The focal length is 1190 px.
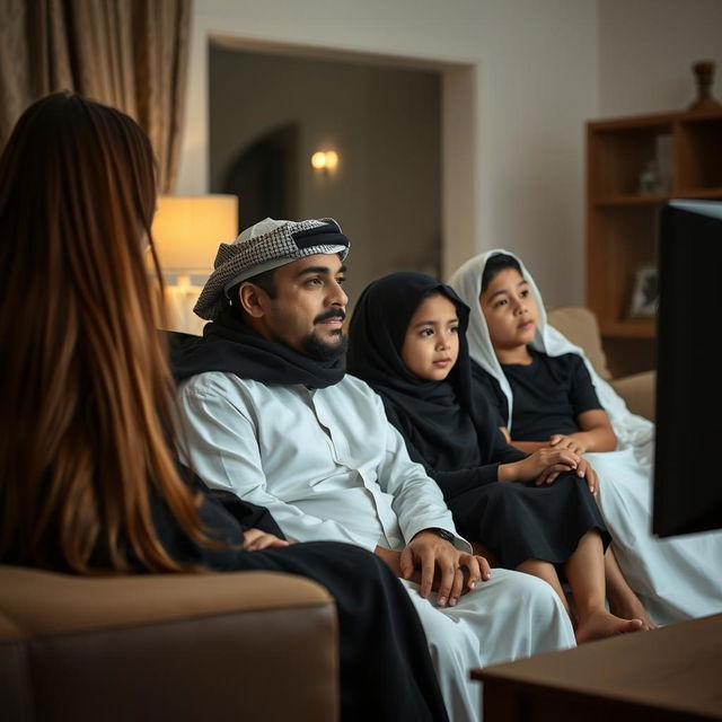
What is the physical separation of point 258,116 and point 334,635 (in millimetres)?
6856

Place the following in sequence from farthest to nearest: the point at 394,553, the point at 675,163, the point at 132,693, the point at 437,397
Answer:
the point at 675,163 > the point at 437,397 > the point at 394,553 > the point at 132,693

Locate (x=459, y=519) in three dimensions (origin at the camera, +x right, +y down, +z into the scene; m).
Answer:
(0.22, 0.36, 2.70)

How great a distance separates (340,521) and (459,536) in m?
0.29

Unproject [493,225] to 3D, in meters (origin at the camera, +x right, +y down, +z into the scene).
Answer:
(0.69, -0.71, 6.23)

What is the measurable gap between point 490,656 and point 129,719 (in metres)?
0.96

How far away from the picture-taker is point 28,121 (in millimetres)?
1567

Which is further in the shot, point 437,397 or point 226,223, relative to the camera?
point 226,223

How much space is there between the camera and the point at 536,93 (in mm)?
6367

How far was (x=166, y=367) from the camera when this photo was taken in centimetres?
156

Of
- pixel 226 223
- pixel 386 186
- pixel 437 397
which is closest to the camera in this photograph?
pixel 437 397

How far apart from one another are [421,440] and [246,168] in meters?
5.60

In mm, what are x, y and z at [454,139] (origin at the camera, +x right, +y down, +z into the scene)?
(489, -1166, 6273)

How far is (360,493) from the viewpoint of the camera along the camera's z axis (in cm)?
239

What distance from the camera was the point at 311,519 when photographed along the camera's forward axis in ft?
7.29

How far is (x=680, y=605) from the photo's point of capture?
2895 mm

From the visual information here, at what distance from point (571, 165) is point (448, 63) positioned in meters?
0.98

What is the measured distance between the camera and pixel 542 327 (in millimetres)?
3537

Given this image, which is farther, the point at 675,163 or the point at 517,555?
the point at 675,163

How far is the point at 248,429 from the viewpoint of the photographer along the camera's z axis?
2301 millimetres

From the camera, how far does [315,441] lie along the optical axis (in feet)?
7.85

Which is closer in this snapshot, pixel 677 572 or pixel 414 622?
pixel 414 622

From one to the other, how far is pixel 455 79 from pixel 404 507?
13.8 feet
